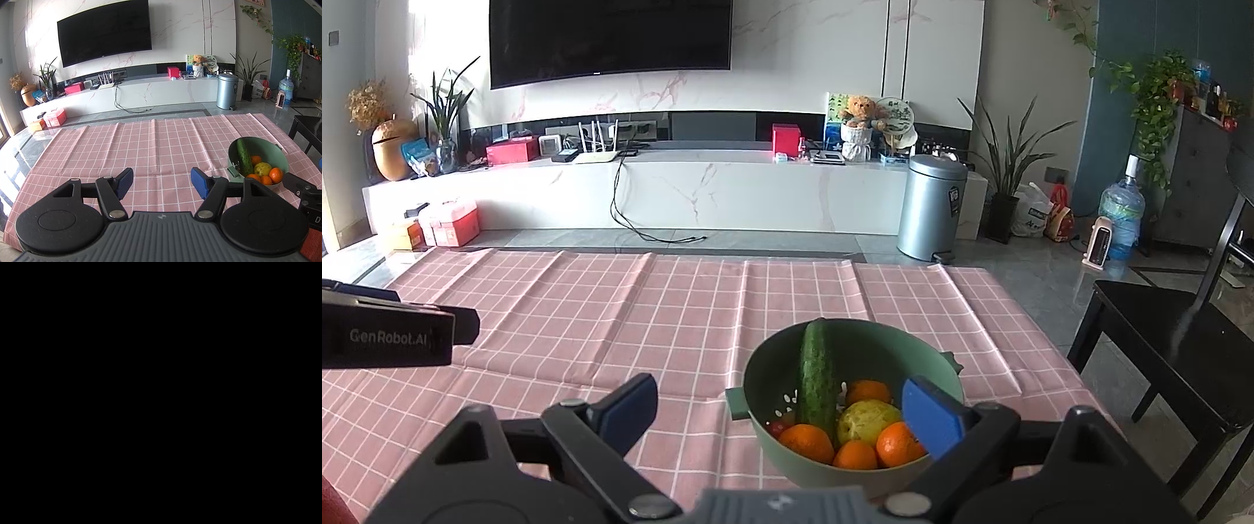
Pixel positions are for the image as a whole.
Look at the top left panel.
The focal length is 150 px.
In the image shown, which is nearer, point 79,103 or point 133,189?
point 133,189

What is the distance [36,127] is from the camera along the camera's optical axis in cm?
157.1

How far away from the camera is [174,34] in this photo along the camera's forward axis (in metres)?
1.57

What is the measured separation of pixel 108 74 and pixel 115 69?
0.10 meters

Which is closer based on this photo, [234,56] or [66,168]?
[66,168]

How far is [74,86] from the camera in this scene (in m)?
1.69

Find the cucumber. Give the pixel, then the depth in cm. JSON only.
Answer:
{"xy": [244, 158], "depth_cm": 36.1}

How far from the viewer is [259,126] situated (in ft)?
1.96

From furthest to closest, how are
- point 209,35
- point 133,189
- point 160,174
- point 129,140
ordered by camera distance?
1. point 209,35
2. point 129,140
3. point 160,174
4. point 133,189

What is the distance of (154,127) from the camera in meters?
0.64

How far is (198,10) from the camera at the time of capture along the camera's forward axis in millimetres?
1375

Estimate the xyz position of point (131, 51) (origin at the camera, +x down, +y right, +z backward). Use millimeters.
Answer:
(-982, -362, -1556)

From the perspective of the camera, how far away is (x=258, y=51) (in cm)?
168.3

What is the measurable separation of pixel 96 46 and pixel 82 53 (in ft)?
0.68

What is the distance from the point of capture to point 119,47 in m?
1.51

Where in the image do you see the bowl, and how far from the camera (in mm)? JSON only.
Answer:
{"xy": [281, 159], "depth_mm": 333}

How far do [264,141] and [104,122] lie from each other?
60.34 inches

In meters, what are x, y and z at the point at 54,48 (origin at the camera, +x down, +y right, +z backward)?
(-1.171, -1.466, -1.400)

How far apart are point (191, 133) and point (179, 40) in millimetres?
1563
